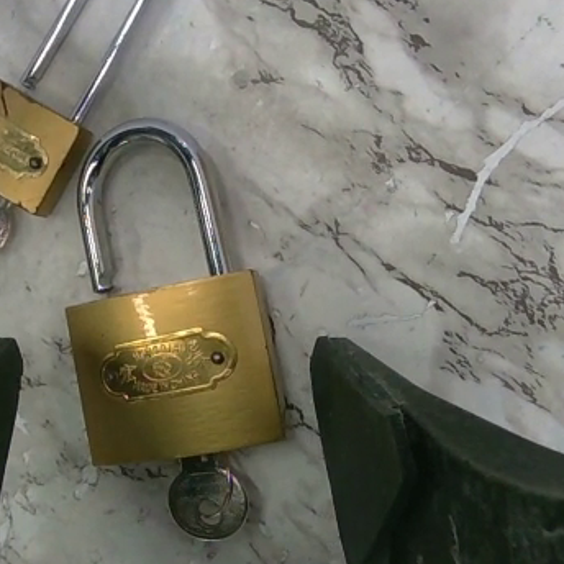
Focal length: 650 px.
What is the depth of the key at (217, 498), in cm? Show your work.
Actual size ~ 1.9 cm
Edge pixels: (169, 498), (246, 498)
Size in pixels = 246 - 169 = 77 px
Depth = focal length * actual size / size in pixels = 650 * 1.9 / 77 = 16.0 cm
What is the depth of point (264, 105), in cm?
15.9
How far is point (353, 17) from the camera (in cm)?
15.4
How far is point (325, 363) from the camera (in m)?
0.14
